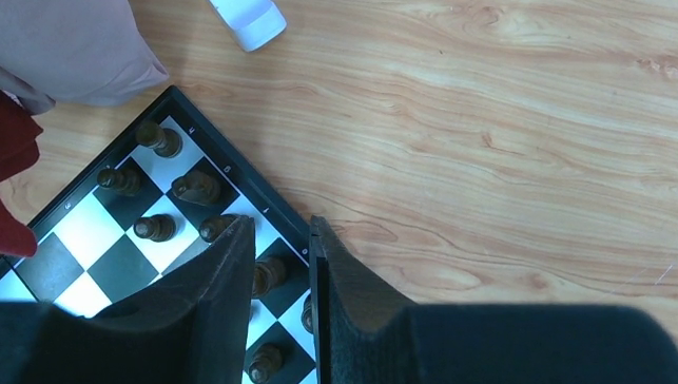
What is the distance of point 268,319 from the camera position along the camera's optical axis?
24.6 cm

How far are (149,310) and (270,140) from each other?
207 mm

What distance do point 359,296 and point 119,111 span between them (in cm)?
24.9

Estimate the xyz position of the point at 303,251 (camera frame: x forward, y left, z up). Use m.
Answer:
(0.249, 0.020, -0.032)

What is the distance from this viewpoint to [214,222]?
240mm

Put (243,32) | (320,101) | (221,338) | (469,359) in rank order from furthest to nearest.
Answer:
1. (320,101)
2. (243,32)
3. (221,338)
4. (469,359)

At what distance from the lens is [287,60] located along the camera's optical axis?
276mm

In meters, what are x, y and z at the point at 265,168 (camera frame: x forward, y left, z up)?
(0.270, 0.045, 0.014)

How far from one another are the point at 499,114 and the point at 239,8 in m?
0.164

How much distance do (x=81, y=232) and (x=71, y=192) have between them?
25 millimetres

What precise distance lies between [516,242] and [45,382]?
26.2 cm

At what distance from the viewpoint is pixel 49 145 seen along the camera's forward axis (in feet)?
0.896

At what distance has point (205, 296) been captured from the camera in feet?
0.263

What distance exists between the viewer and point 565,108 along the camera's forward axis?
0.271m

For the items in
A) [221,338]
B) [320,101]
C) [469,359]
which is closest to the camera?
[469,359]

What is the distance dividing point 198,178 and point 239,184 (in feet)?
0.113

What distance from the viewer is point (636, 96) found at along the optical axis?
0.271 m

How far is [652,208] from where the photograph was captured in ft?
0.873

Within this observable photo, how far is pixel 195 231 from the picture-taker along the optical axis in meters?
0.251

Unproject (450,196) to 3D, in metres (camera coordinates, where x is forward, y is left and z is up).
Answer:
(0.268, -0.064, -0.002)

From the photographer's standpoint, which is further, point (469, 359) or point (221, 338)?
point (221, 338)

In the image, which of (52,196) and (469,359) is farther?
(52,196)
